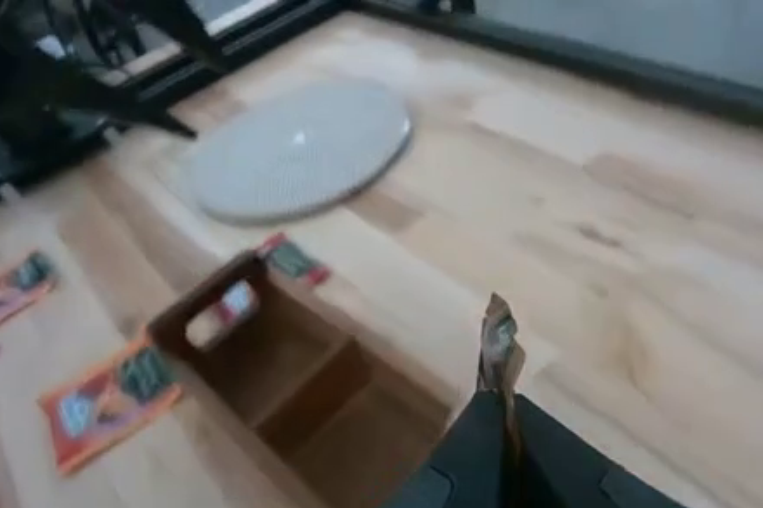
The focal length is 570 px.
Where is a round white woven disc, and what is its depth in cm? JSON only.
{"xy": [295, 155], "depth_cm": 46.6}
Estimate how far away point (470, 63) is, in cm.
52.6
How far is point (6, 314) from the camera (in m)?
0.412
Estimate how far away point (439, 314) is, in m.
0.333
